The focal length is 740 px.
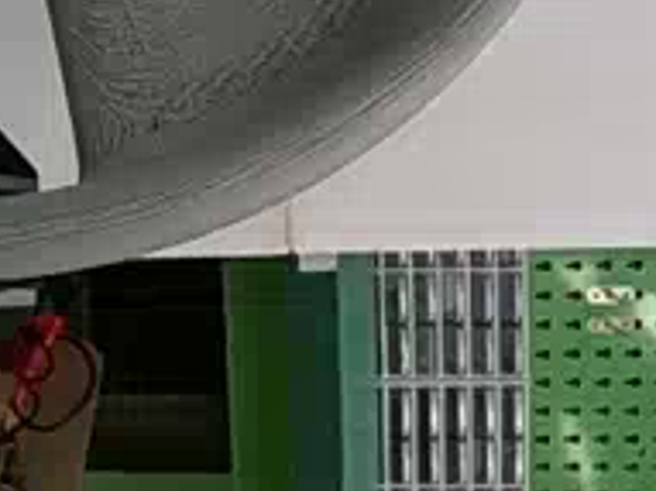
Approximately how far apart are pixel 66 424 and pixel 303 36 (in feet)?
2.713

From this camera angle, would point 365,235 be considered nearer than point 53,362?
Yes

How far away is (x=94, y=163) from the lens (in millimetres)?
145

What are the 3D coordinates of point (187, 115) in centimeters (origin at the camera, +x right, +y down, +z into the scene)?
(-2.7, -2.6, 14.5)

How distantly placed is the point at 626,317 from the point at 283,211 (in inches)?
39.21

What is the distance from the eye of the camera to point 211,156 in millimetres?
128

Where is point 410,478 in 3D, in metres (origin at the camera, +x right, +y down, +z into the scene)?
(0.124, 0.351, 1.116)

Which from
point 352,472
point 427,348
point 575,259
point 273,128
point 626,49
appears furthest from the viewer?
point 575,259

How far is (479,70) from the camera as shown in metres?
0.360

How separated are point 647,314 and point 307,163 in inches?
47.76

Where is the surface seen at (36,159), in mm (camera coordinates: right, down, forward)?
(-151, -45, 384)

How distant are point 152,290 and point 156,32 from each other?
1219 mm

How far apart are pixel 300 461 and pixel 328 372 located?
0.169 ft

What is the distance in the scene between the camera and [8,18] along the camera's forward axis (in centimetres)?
37.8

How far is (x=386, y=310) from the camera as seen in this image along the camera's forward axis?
3.601ft

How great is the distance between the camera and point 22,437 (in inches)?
35.58

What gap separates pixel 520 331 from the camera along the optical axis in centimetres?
108.4

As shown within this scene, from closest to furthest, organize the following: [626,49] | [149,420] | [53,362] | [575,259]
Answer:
1. [626,49]
2. [53,362]
3. [575,259]
4. [149,420]

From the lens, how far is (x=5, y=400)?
2.422 feet

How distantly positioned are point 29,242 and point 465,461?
41.93 inches

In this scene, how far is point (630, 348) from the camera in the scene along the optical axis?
48.10 inches

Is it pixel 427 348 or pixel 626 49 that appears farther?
pixel 427 348

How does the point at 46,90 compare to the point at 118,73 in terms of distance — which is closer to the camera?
the point at 118,73
